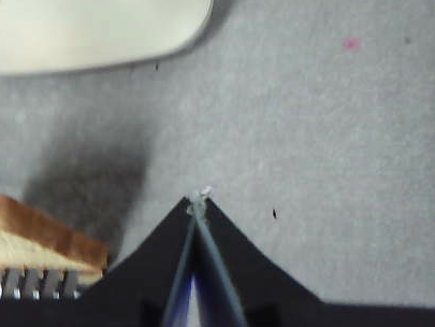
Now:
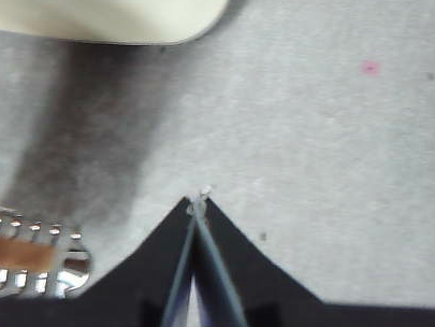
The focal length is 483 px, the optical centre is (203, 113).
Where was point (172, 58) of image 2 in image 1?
[167, 72]
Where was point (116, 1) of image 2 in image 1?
[107, 8]
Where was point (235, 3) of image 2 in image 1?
[219, 15]
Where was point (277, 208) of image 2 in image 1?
[282, 186]
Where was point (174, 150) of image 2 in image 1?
[177, 152]
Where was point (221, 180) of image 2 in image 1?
[225, 170]
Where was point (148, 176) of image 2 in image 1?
[155, 181]
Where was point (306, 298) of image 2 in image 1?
on the gripper
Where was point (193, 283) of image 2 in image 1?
on the gripper
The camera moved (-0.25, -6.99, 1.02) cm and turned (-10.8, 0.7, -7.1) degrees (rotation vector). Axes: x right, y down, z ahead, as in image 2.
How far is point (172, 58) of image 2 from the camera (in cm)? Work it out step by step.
In image 1: (167, 72)
Lens distortion: small
Without the rotation = (167, 72) rotated by (10.8, -0.7, 7.1) degrees = (171, -27)
Parallax in y = -27 - 58 = -85 px
Pixels from centre = -27 - 113 = -140 px
Depth = (focal length * move down - pixels from centre * move ahead) / parallax = (483 * (-6.99) - (-140) * 1.02) / (-85) = (-3376.17 - (-142.8)) / (-85) = -3233.37 / (-85) = 38.0 cm
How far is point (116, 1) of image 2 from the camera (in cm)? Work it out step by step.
In image 1: (107, 8)
Lens distortion: small
Without the rotation = (107, 8) rotated by (10.8, -0.7, 7.1) degrees = (115, -105)
Parallax in y = -105 - 1 = -106 px
Pixels from centre = -105 - 113 = -218 px
Depth = (focal length * move down - pixels from centre * move ahead) / parallax = (483 * (-6.99) - (-218) * 1.02) / (-106) = (-3376.17 - (-222.36)) / (-106) = -3153.81 / (-106) = 29.8 cm
